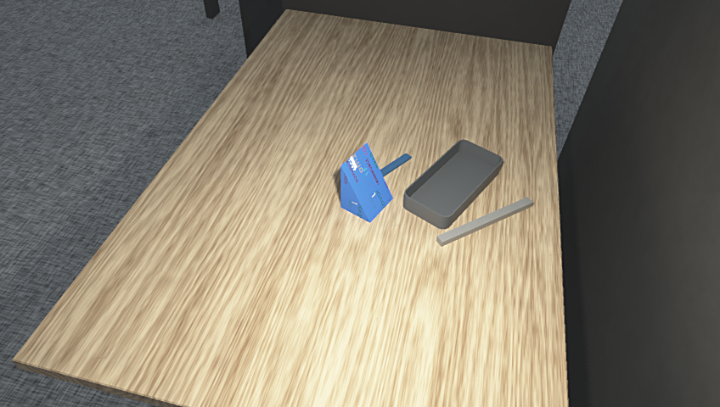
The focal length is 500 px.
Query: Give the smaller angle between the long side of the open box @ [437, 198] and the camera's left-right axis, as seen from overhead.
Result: 51°
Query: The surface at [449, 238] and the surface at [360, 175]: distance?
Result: 20.0 centimeters
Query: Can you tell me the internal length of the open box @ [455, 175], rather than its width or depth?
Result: 21.9 centimeters
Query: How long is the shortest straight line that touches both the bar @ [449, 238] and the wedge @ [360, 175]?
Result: 12.2 centimeters
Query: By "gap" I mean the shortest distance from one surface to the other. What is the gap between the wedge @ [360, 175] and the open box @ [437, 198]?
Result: 2.2 centimeters
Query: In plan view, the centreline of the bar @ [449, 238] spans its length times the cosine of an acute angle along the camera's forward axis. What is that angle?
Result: 59°
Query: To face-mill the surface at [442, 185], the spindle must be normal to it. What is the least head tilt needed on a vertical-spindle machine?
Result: 0°
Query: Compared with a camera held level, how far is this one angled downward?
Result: 46°
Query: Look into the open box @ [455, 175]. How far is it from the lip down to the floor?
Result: 3.2 centimeters
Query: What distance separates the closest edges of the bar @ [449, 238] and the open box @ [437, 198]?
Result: 1.4 centimeters
